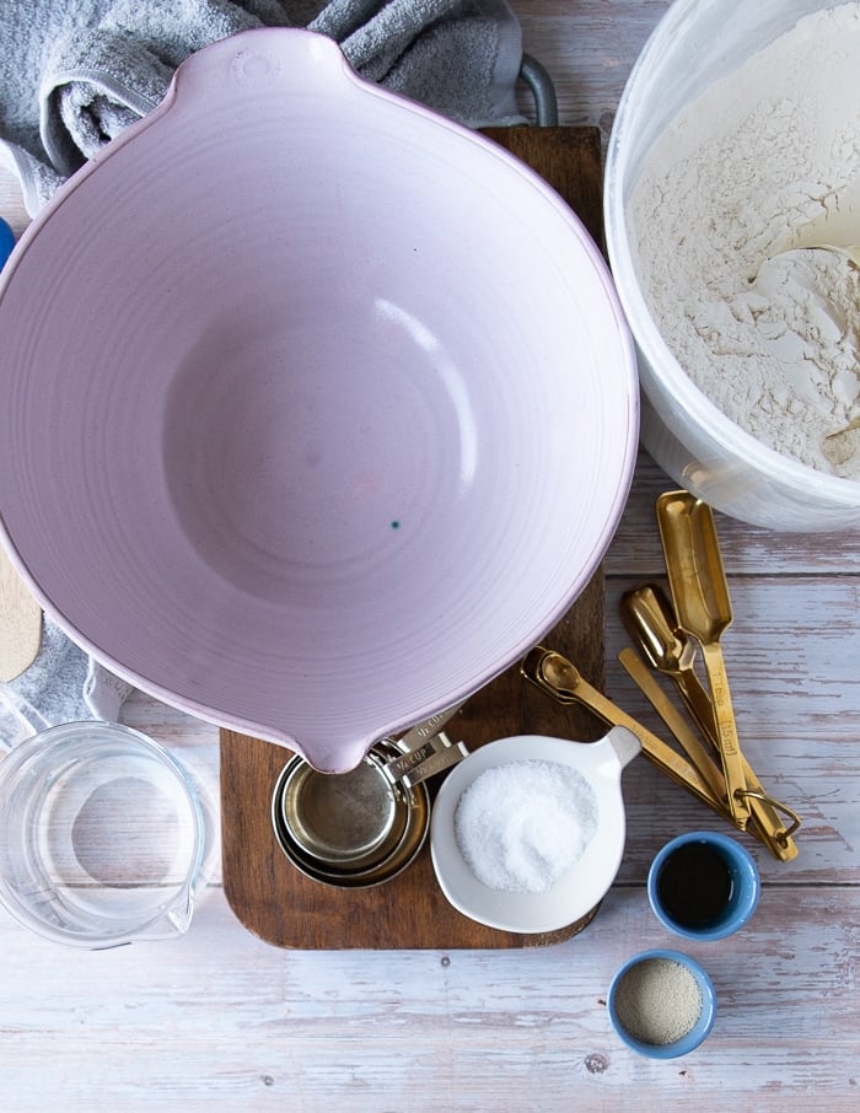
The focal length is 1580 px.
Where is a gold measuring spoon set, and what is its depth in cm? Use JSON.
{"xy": [676, 661], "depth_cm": 70.8}
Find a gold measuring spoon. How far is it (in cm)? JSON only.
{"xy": [704, 619], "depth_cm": 71.0}
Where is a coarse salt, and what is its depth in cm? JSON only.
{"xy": [525, 824], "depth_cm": 69.3}
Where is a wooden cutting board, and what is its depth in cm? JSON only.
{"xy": [479, 724], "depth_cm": 69.3}
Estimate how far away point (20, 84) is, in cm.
72.3
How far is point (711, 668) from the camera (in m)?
0.708
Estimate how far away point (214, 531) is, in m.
0.686
